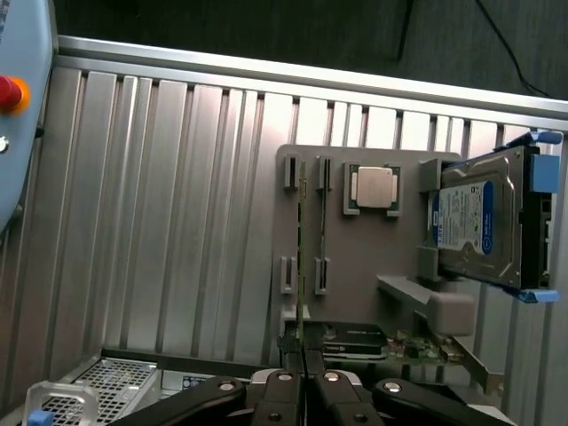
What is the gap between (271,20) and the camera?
125.2 centimetres

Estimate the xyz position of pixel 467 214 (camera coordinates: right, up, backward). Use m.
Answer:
(0.161, 0.002, -0.305)

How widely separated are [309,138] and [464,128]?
18.3 cm

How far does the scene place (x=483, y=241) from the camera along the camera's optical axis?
28.0 centimetres

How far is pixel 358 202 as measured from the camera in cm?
37.2

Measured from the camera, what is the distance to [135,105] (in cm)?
38.8

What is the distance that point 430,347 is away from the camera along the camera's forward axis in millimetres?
336

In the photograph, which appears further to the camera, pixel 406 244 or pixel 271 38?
pixel 271 38

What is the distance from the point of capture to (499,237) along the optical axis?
0.862 feet

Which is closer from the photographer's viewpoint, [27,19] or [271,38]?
[27,19]

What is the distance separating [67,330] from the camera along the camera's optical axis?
1.245 ft

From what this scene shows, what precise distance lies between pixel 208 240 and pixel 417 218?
23.4 cm

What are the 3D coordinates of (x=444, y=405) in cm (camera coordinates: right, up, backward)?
(4.3, -5.0, -9.2)

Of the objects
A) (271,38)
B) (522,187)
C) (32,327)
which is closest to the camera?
(522,187)

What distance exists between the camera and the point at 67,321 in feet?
1.246

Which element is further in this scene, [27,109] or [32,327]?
[32,327]

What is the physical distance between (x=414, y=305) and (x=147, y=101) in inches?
13.59

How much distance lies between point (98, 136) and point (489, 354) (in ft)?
1.664

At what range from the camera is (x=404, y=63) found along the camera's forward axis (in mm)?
1273

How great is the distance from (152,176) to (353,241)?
234 mm

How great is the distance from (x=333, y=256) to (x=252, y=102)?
19.4 centimetres

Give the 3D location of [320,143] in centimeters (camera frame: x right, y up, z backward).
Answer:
(4.2, 8.3, -39.3)

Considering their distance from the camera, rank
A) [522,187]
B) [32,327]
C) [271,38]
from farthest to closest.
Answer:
[271,38] > [32,327] > [522,187]
